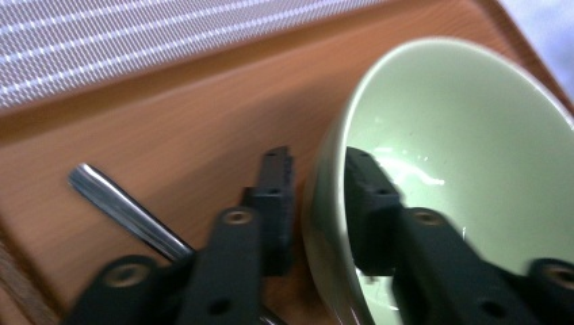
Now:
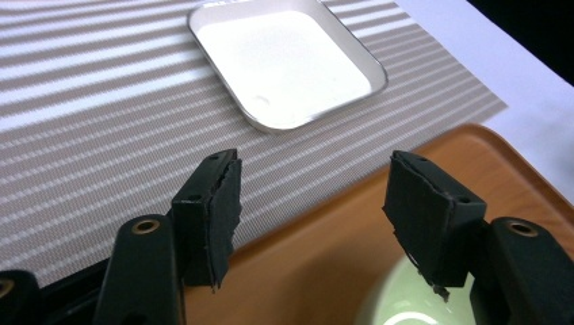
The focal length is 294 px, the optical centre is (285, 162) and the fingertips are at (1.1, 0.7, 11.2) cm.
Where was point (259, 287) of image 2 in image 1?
[191, 122]
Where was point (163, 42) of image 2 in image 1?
out of view
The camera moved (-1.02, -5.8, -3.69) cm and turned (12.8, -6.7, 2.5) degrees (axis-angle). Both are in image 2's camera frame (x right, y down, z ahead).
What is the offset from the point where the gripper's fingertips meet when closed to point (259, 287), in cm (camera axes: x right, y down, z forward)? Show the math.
Same point in image 1: (191, 122)
Lens distortion: small
Without the rotation = (191, 122) rotated by (-12.8, 6.7, -2.5) degrees = (228, 192)
Parallax in y = 192 - 287 = -95 px
Pixels from centre = 192 - 162 = 30 px
Depth = (focal length × move down - pixels from centre × move ahead) / parallax = (294 × (-5.8) - 30 × (-3.69)) / (-95) = (-1705.2 - (-110.7)) / (-95) = -1594.5 / (-95) = 16.8 cm
Right of the camera = (x - centre x) × depth / focal length = (259 - 285) × 16.8 / 294 = -1.5 cm
Down from the camera = (y - centre y) × depth / focal length = (287 - 162) × 16.8 / 294 = 7.1 cm
From the fingertips = (right, down, depth) - fingertips = (-1.5, 7.1, 16.8) - (1.1, 0.7, 11.2) = (-2.6, 6.4, 5.6) cm
Between the fingers? no
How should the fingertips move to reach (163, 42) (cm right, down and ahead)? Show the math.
Same point in image 1: out of view, so can't triangulate
Estimated depth ≈ 25.5 cm
Right of the camera = (x - centre x) × depth / focal length = (163 - 285) × 25.5 / 294 = -10.6 cm
Down from the camera = (y - centre y) × depth / focal length = (42 - 162) × 25.5 / 294 = -10.4 cm
From the fingertips = (right, down, depth) - fingertips = (-10.6, -10.4, 25.5) - (1.1, 0.7, 11.2) = (-11.7, -11.1, 14.3) cm
Between the fingers? no
